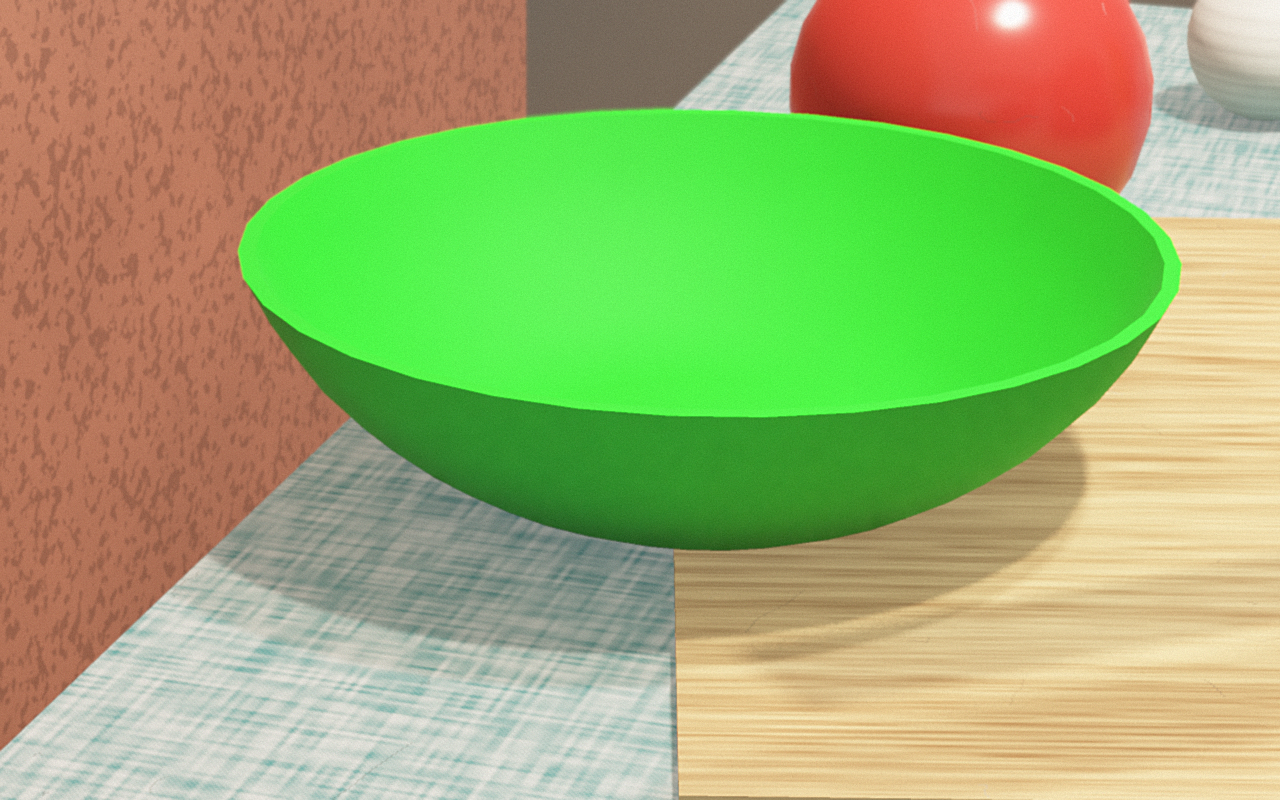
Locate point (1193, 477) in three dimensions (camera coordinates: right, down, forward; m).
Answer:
(0.101, 0.014, 0.631)

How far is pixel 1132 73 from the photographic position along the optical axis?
71.3 centimetres

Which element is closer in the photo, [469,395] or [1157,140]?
[469,395]

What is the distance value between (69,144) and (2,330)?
0.151 ft

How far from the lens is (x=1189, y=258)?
2.446 ft

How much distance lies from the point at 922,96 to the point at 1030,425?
5.78 inches

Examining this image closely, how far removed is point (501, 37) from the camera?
1003 millimetres

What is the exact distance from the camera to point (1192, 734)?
1.752 feet

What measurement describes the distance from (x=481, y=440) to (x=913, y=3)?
0.19m

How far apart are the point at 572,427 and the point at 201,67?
0.916ft

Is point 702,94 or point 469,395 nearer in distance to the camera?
point 469,395

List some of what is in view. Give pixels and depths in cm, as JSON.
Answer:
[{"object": "bowl", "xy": [709, 315], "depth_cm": 67.9}]

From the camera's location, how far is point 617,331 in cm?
67.4

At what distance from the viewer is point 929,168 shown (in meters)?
0.68

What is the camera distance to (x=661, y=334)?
675mm

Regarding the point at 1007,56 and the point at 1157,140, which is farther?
the point at 1157,140

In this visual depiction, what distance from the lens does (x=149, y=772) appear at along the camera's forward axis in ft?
1.72

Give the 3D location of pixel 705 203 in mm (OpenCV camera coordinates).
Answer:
(13, -39, 689)
